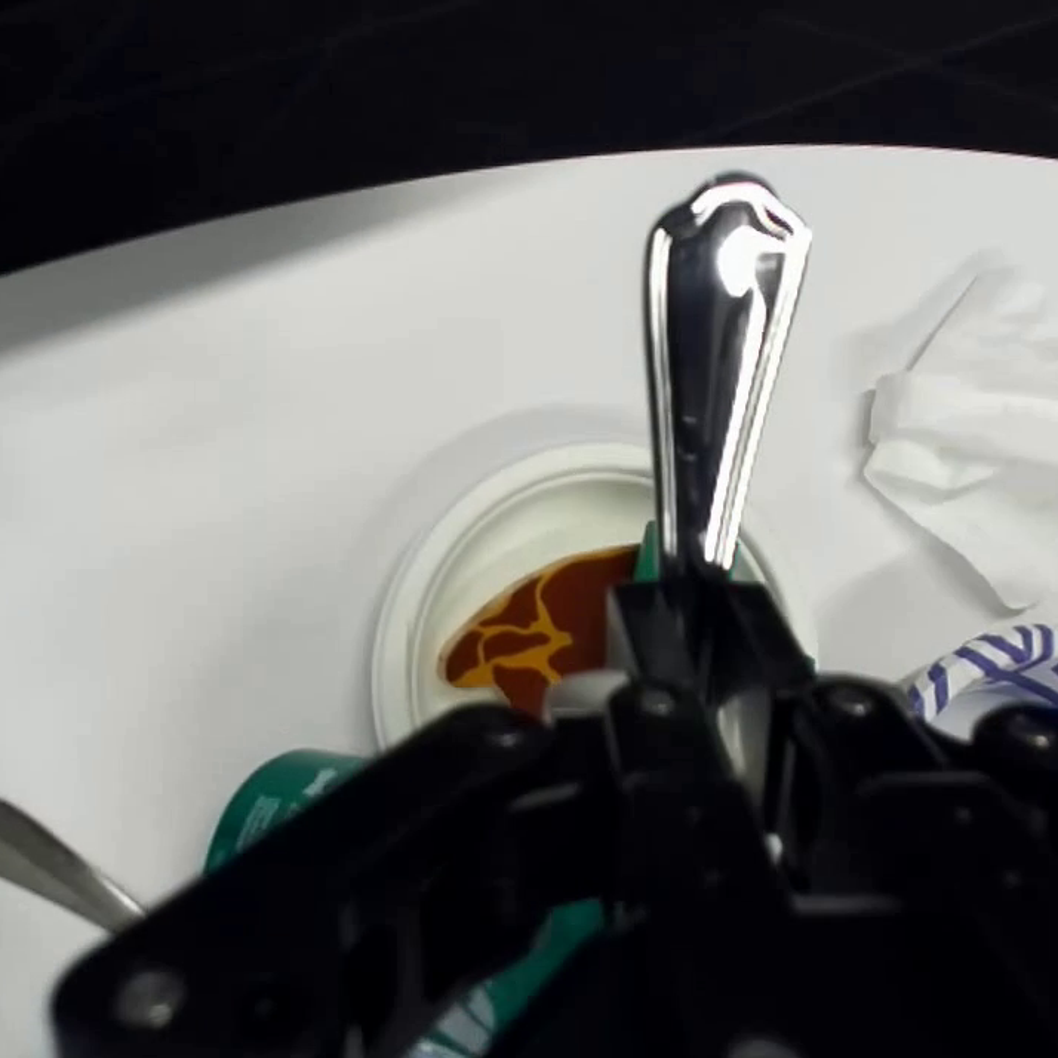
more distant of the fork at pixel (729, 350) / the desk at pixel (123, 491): desk
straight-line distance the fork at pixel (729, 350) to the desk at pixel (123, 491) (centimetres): 22.6
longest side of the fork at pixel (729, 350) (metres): 0.053
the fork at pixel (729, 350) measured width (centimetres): 1.9
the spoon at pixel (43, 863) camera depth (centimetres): 31.6
